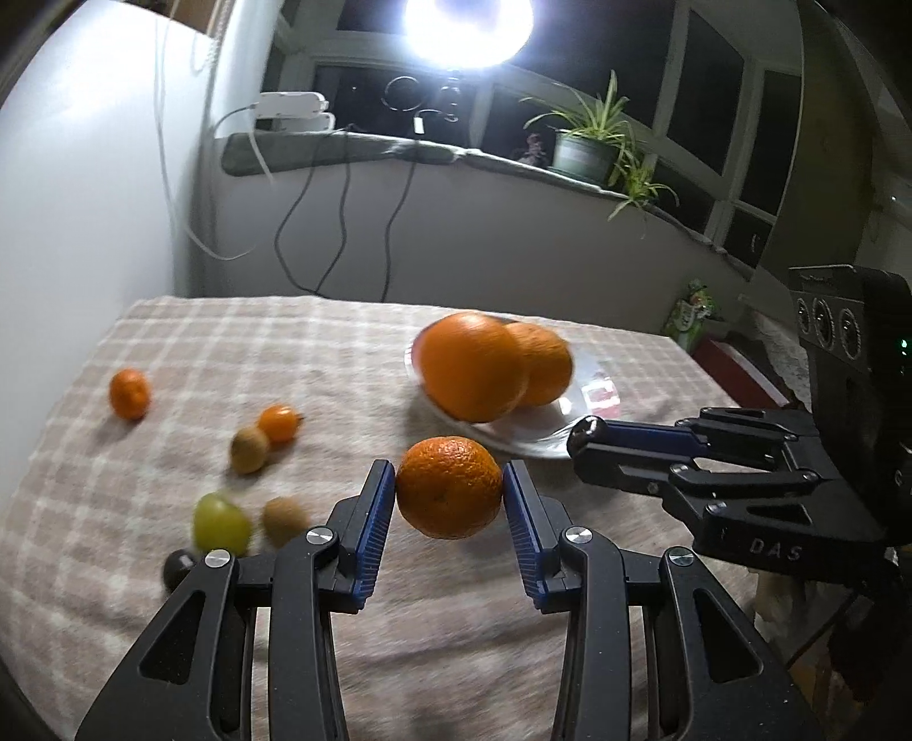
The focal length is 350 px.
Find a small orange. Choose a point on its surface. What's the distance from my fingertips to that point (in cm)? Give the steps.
Where the fingertips would meet: at (449, 470), depth ≈ 13.1 cm
Small orange: at (449, 488), depth ≈ 11.1 cm
Ahead = object depth − fingertip depth = 11.1 − 13.1 = -2.0 cm
Right of the fingertips ≈ 0.0 cm
Down from the fingertips ≈ 0.1 cm
Straight-line distance = √(ahead² + right² + down²) = √((-2.0)² + 0.0² + 0.1²) = 2.0 cm
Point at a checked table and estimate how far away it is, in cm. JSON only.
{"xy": [285, 354], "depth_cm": 28.2}
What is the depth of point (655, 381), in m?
0.386
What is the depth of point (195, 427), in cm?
19.7
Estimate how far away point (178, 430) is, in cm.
18.9
